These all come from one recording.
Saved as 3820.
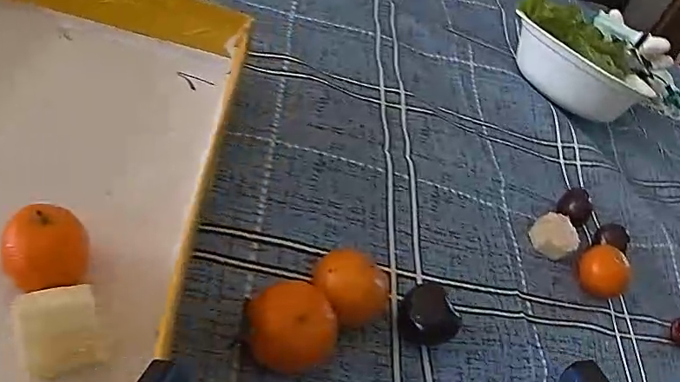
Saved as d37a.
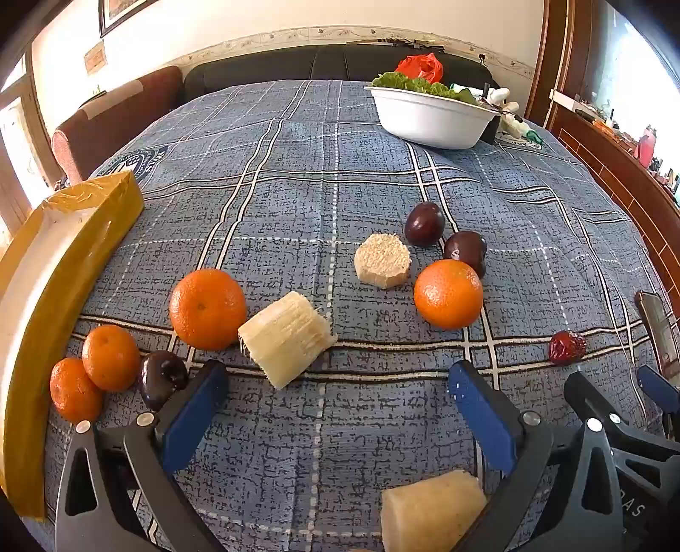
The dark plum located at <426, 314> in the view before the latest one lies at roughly 240 mm from the camera.
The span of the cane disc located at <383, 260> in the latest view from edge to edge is 29 mm.
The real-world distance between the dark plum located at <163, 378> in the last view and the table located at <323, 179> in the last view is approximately 183 mm.
